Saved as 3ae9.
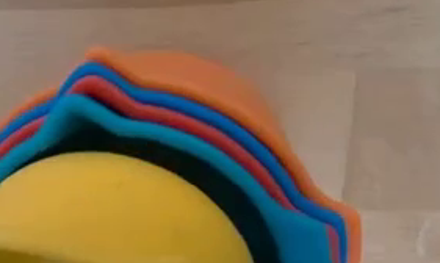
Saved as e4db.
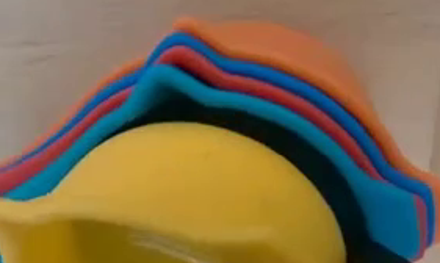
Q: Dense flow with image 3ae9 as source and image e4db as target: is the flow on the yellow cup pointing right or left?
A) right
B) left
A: A)
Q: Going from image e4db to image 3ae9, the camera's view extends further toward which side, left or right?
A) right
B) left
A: A)
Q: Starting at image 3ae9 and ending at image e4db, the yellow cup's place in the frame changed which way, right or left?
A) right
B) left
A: A)
